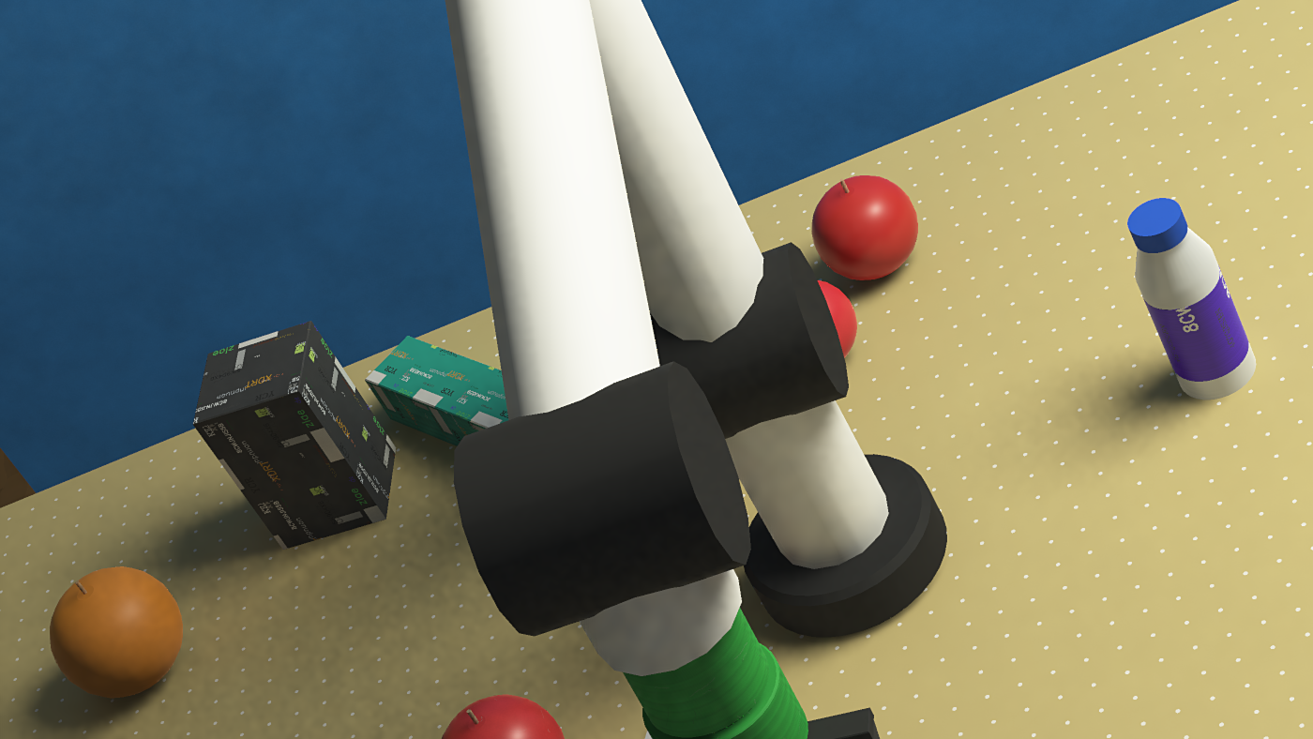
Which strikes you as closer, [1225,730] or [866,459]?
[1225,730]

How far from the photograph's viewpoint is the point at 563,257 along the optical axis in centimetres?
124.6

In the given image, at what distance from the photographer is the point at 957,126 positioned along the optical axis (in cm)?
195.2

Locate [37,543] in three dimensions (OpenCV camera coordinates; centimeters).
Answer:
(-42.4, 11.9, 204.1)

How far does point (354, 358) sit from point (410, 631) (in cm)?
54.2

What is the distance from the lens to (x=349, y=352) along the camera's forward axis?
2.32m

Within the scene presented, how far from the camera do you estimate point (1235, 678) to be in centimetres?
152.2

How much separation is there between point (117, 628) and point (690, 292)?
1.635ft

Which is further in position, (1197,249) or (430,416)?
(430,416)

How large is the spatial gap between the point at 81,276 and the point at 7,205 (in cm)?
8.2

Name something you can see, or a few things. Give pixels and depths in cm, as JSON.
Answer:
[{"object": "box", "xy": [295, 435], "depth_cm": 185.5}]

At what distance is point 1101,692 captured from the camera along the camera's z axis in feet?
5.09

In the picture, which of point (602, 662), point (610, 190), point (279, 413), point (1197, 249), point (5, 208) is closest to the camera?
point (610, 190)

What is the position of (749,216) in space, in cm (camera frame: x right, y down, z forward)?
(6.2, -10.2, 197.4)

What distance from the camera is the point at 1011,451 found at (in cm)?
171.0

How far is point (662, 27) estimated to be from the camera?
2160 millimetres

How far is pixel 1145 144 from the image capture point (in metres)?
1.86

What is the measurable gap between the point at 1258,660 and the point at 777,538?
0.920 ft
